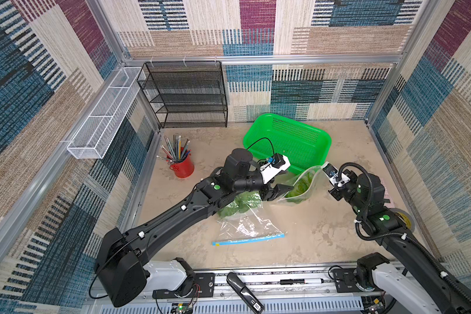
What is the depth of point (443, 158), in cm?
78.3
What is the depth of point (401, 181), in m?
1.019
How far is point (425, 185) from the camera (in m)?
0.875
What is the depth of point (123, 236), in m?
0.425
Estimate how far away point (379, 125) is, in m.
1.182
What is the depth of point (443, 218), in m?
0.794
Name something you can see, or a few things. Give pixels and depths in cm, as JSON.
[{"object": "black wire mesh shelf", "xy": [181, 94], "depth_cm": 111.4}]
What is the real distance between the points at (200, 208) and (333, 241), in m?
0.577
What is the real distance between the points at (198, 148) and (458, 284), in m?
1.050
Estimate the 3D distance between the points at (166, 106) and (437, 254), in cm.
132.3
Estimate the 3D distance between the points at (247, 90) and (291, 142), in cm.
34.4
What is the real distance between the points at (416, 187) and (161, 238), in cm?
98.0
